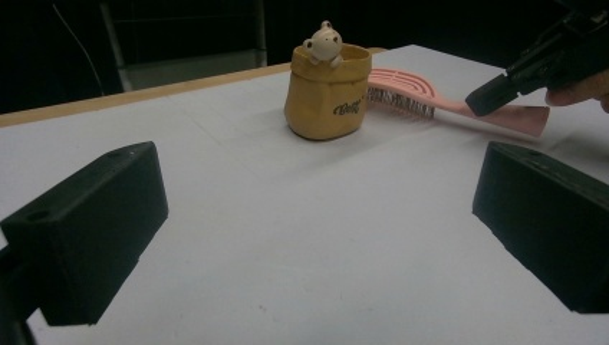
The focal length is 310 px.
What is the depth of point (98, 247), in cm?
6.2
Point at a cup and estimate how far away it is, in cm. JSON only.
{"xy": [328, 91], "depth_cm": 28.3}
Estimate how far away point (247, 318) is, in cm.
15.8
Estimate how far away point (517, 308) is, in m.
0.169
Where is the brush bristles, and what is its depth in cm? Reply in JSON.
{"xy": [400, 102], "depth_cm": 38.2}
